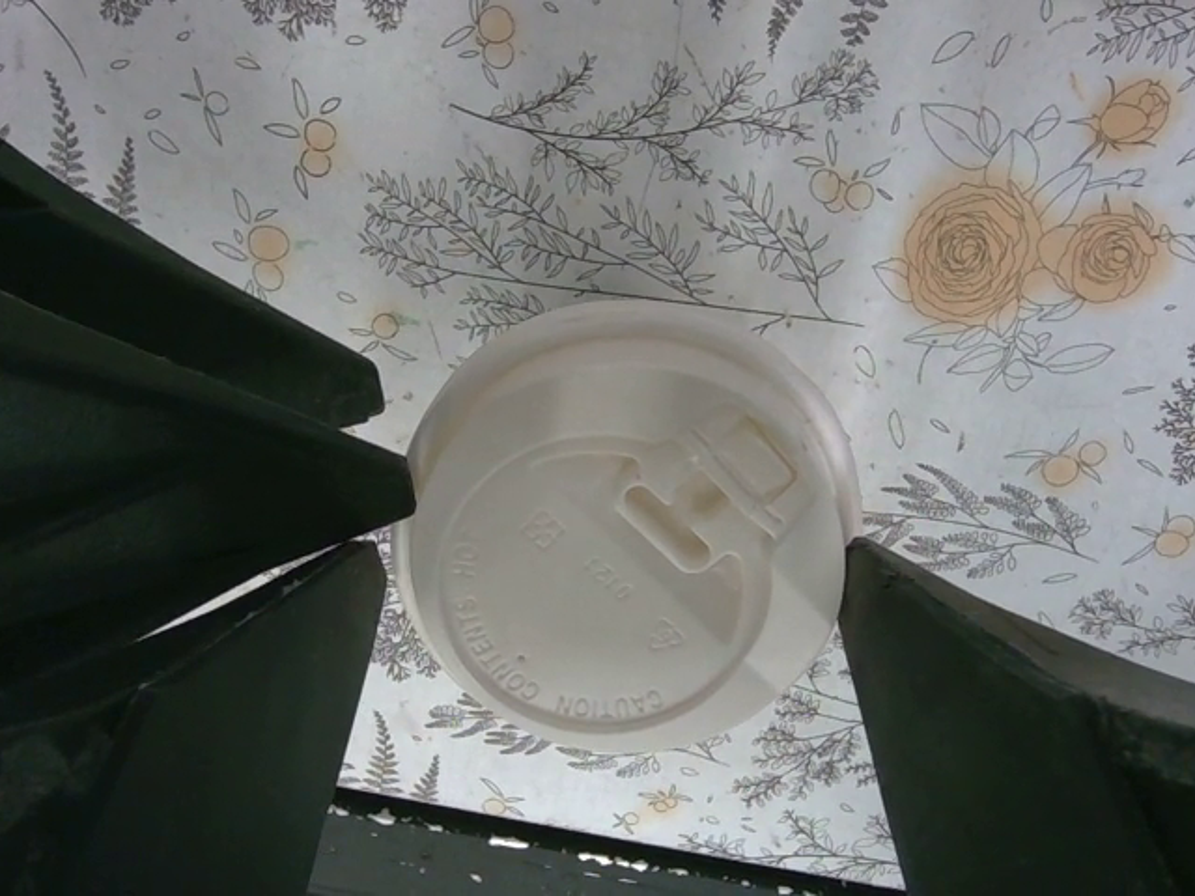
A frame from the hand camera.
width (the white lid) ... 7.7 cm.
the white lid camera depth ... 14.4 cm.
